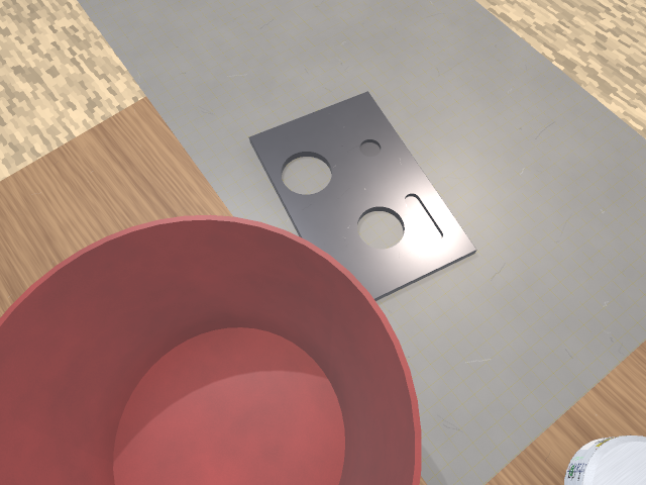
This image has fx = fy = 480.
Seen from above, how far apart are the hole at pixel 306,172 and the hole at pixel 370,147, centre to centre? 3 inches
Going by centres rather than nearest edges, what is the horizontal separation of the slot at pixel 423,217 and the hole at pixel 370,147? 3 inches
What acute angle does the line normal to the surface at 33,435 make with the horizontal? 11 degrees
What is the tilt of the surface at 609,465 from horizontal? 0 degrees
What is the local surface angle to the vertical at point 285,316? 12 degrees
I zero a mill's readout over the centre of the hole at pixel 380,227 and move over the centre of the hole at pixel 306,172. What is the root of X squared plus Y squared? 3 inches
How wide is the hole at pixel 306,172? 2 inches
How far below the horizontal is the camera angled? 65 degrees
